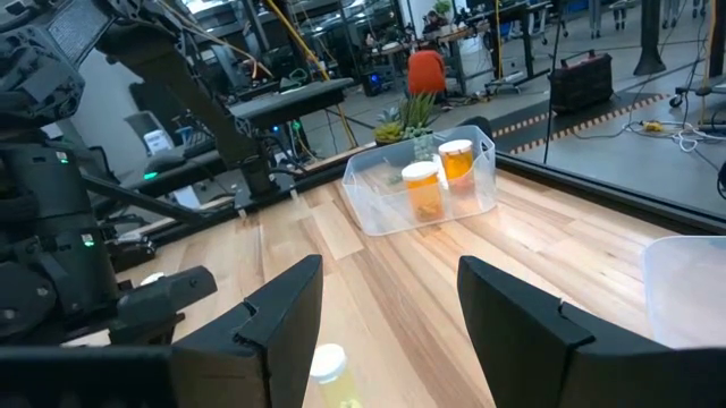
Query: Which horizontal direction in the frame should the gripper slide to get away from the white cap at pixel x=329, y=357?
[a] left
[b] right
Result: [b]
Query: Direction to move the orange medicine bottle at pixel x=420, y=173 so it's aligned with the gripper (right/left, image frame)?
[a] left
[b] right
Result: [a]
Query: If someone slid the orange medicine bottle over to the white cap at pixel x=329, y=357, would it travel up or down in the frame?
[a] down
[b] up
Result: [a]
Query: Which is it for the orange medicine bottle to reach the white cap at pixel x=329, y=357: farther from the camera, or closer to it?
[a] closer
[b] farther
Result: [a]
